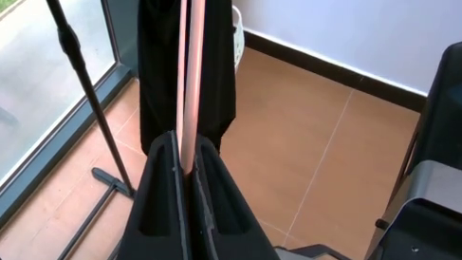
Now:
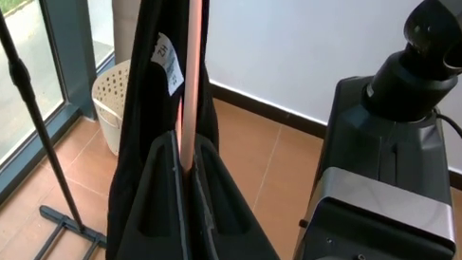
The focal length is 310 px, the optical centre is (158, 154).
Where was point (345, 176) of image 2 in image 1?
[446, 172]
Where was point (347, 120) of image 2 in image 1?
[456, 99]
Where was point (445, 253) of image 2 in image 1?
out of view
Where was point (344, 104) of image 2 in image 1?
[453, 79]
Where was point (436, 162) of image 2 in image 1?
out of view
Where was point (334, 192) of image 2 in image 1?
[428, 192]
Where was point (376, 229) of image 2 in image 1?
out of view
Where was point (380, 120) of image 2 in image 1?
out of view
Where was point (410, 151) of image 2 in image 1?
out of view
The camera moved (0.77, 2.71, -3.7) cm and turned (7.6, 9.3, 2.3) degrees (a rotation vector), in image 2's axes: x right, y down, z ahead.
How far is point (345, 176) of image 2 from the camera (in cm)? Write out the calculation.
Match in image 1: (446, 172)
Lens distortion: too large to triangulate
Depth by eye ≈ 41.1 cm
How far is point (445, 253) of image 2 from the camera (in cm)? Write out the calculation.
Match in image 1: out of view, so can't triangulate
Depth by eye ≈ 35.0 cm
